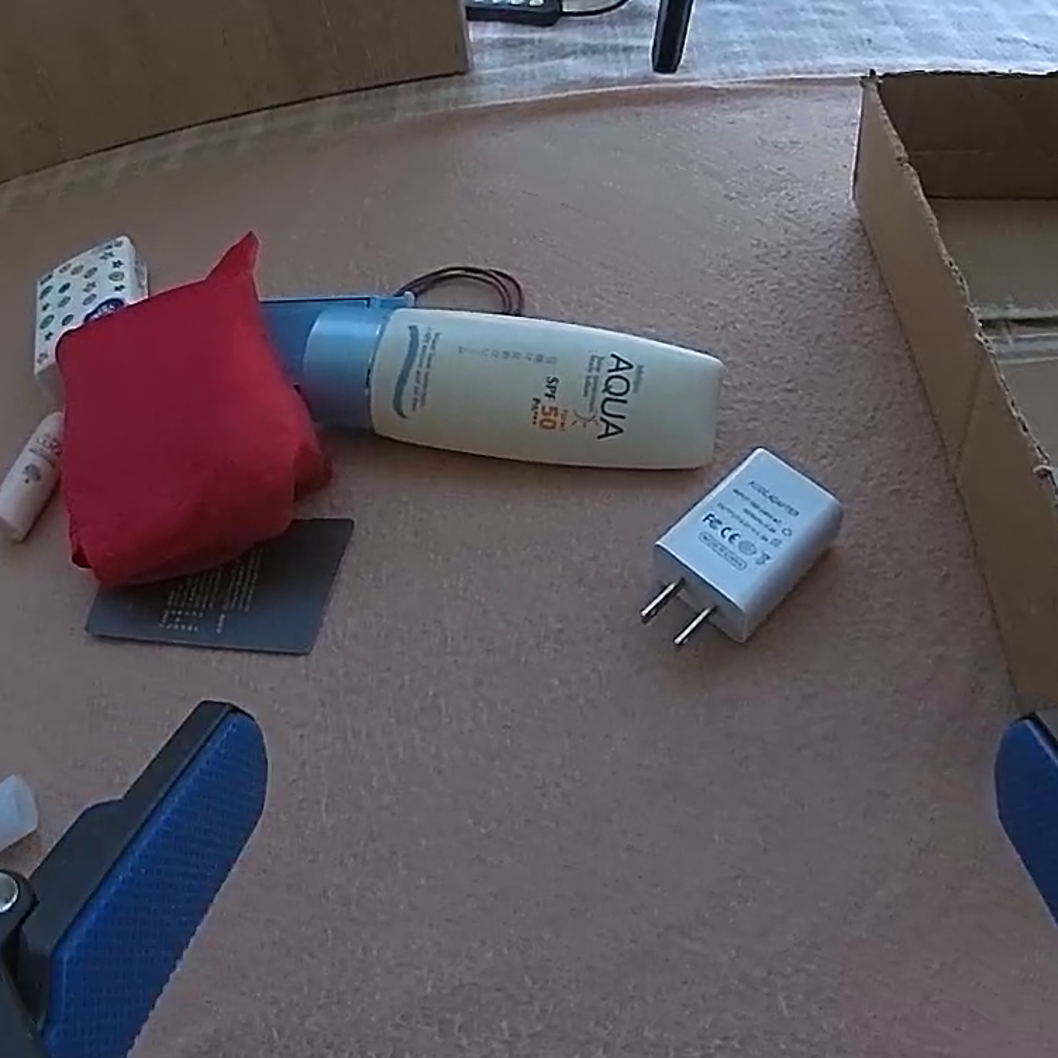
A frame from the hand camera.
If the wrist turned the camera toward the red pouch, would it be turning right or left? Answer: left
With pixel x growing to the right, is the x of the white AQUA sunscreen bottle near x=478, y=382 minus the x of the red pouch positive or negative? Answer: positive
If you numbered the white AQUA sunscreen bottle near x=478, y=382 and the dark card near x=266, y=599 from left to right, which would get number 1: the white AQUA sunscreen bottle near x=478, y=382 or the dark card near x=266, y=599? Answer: the dark card
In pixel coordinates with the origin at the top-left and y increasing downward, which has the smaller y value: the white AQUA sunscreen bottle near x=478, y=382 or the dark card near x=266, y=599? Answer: the white AQUA sunscreen bottle
